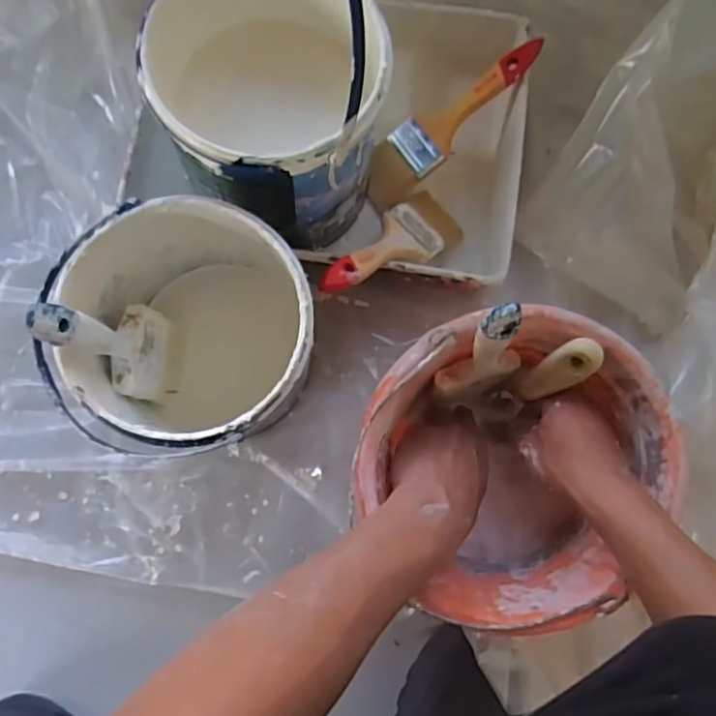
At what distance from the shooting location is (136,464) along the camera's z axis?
0.605 meters

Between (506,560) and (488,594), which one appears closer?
(488,594)

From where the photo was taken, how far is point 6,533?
1.932 ft

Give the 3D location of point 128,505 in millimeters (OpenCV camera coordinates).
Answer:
(-223, 143, 602)

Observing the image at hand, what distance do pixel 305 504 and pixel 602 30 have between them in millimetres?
579

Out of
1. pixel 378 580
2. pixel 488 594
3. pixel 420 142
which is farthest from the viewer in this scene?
pixel 420 142

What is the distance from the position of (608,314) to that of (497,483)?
217 mm

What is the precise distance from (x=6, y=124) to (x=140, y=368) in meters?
0.333

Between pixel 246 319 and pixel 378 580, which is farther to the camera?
pixel 246 319

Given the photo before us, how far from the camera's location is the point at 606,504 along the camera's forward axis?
43.9 cm

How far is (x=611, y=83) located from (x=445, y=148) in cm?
16.2

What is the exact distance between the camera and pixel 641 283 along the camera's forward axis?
2.055 feet

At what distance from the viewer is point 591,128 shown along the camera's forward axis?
0.595 metres

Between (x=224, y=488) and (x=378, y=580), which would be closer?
(x=378, y=580)

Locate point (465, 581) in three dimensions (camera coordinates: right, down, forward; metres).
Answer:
(0.088, 0.182, 0.503)

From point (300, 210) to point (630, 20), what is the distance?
1.356 feet

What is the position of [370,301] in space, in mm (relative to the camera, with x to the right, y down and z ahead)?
(13, -59, 646)

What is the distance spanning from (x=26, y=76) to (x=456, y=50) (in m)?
0.448

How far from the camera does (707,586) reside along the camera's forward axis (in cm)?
38.2

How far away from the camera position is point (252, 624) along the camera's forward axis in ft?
1.012

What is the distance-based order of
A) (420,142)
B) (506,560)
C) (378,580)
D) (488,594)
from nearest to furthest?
(378,580)
(488,594)
(506,560)
(420,142)

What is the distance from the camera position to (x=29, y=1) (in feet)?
2.112

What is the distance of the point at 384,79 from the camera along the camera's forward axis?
454 millimetres
